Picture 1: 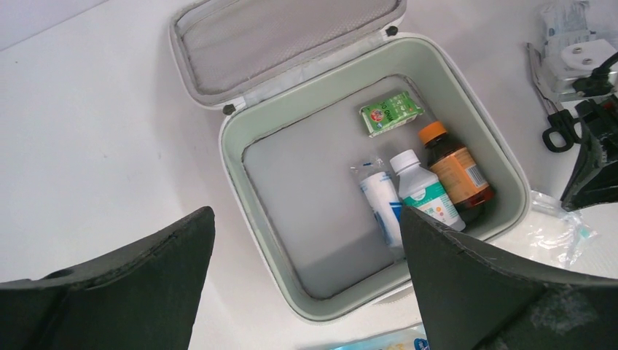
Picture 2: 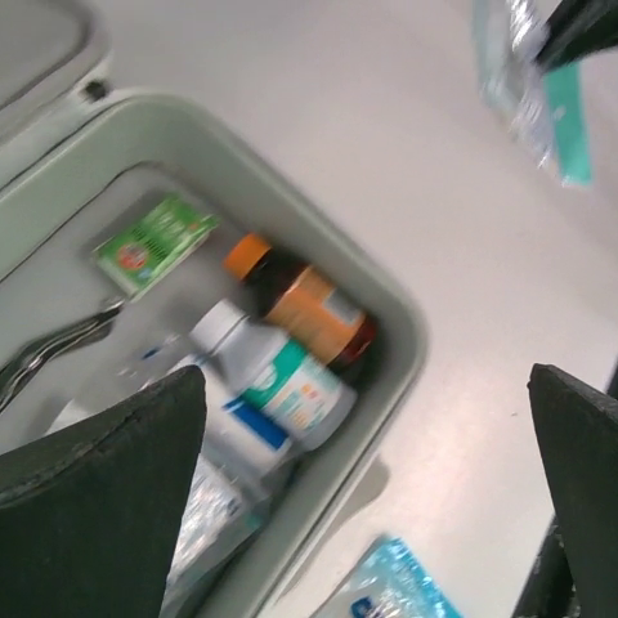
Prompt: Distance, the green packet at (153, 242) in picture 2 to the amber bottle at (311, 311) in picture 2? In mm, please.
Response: 101

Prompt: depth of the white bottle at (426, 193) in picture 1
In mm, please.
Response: 324

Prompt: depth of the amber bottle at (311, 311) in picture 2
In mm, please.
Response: 333

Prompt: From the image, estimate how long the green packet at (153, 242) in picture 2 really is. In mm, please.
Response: 64

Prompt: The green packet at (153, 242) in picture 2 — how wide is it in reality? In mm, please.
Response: 34

